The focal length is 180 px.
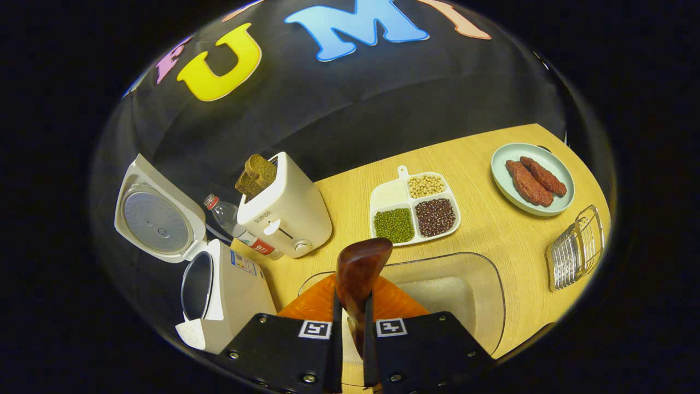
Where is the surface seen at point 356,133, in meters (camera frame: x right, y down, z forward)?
(0.014, -0.224, 0.482)

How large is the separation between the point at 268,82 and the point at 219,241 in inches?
18.54

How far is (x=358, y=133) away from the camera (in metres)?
0.48

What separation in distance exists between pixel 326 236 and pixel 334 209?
3.81 inches

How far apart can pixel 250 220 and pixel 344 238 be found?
18.2 cm

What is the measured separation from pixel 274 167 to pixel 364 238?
0.792ft

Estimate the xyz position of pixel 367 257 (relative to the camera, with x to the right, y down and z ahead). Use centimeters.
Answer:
(0.7, 3.1, 8.0)

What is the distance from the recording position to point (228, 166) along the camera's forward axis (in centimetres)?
51.8

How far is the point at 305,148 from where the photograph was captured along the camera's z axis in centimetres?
50.8

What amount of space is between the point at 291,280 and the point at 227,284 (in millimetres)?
149

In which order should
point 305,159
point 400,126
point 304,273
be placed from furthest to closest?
point 305,159 > point 400,126 > point 304,273

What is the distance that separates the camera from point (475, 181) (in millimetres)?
291

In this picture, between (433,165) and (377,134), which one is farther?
(377,134)

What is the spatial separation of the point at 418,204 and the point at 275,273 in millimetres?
352

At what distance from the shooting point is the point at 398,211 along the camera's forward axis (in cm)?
31.5

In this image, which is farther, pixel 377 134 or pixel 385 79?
pixel 377 134

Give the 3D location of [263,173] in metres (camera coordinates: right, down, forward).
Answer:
(-0.163, -0.057, 0.290)

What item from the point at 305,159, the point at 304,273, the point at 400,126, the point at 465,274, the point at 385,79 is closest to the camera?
the point at 465,274

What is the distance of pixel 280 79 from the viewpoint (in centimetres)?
34.2

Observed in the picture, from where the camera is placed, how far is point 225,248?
0.25m

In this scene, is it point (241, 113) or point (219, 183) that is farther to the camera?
point (219, 183)

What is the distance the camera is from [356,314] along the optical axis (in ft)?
0.30

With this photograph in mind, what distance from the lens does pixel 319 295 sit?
98 mm
